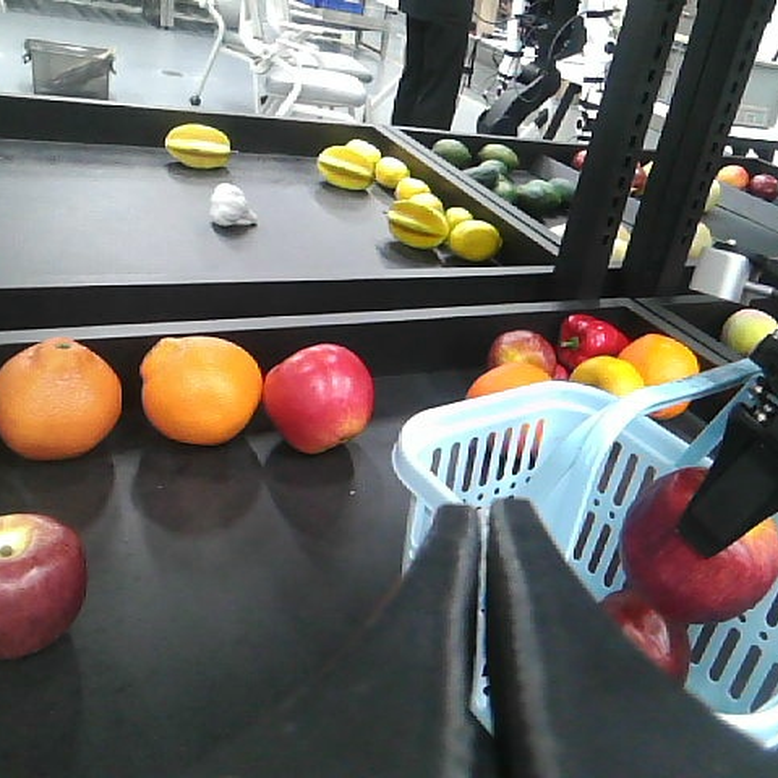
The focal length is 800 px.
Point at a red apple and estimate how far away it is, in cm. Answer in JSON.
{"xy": [34, 555], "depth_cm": 46.2}
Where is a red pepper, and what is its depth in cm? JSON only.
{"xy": [585, 336], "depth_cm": 93.9}
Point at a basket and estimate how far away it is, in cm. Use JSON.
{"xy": [765, 665], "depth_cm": 51.5}
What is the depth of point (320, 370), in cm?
68.2
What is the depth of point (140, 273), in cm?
96.7
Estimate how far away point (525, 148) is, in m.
1.794
